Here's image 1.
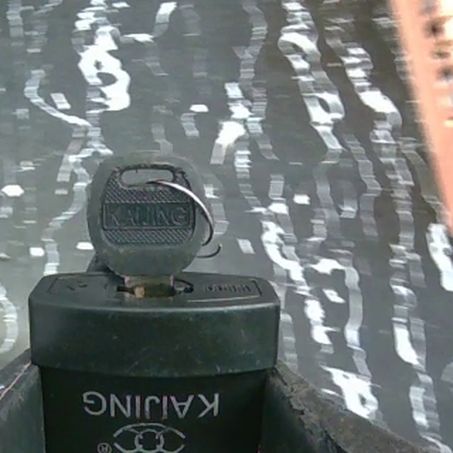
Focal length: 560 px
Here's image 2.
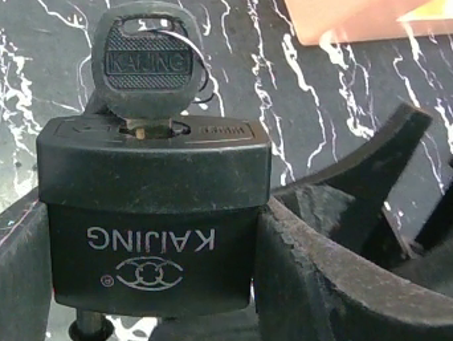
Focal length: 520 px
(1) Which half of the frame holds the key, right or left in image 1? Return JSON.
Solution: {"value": "left"}
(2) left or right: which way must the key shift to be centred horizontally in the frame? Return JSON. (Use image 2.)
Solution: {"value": "right"}
